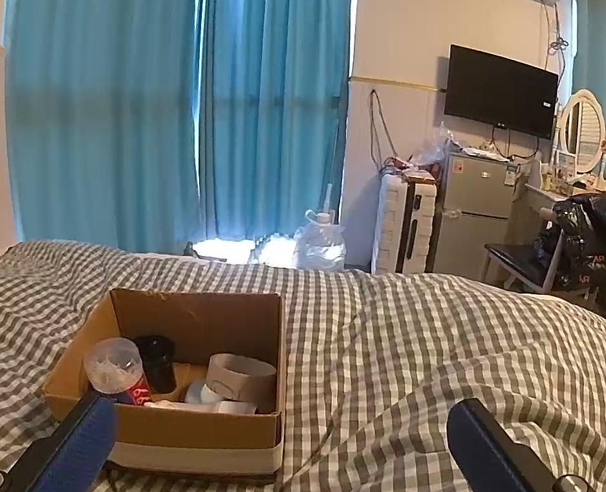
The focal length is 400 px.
- the spot at <531, 160> observed depth: 2.17 m
- the spot at <72, 193> observed depth: 1.29 m
- the spot at <470, 385> observed depth: 0.35 m
- the spot at <391, 139> observed depth: 2.34 m
- the spot at <519, 7> observed depth: 1.95 m
- the spot at <176, 217> observed depth: 2.24 m
- the spot at <409, 85> depth value: 2.22 m
